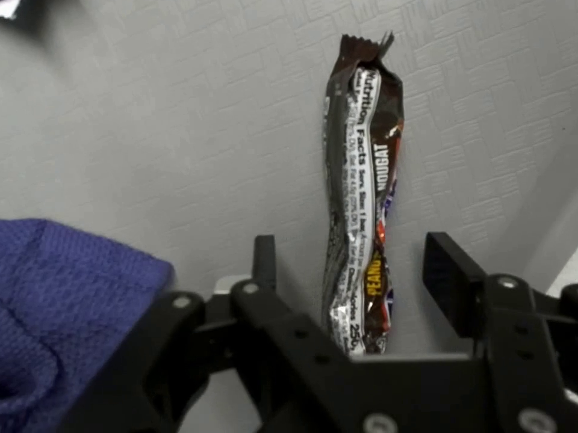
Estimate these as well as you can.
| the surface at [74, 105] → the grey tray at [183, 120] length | 2 inches |
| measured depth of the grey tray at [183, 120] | 7 inches |
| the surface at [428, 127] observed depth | 7 inches |
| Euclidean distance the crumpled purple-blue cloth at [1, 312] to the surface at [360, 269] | 6 inches |
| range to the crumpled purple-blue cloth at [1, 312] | 7 inches |
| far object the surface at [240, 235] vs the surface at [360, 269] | the surface at [240, 235] |
